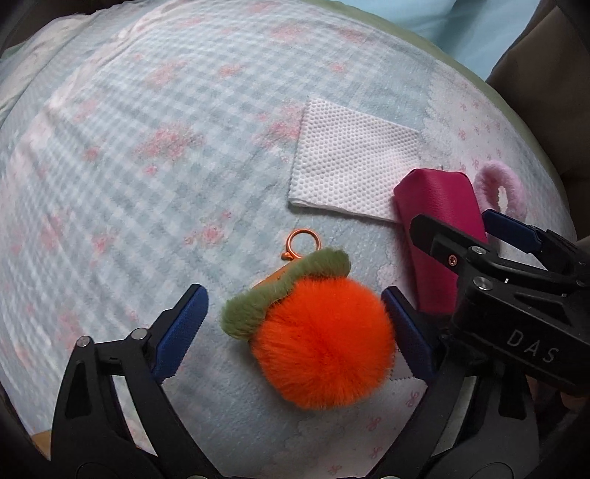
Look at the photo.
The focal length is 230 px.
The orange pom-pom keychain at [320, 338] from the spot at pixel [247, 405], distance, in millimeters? Roughly 95 millimeters in a straight line.
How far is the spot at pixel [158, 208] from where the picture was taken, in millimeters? The depth is 144 millimeters.
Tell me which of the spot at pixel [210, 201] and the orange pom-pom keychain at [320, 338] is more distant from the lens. That's the spot at pixel [210, 201].
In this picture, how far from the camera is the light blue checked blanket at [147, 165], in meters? Approximately 0.151 meters.
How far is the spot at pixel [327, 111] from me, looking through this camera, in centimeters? Depth: 17.6 centimeters.
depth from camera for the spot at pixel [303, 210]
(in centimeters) About 15.4 centimeters from the camera.
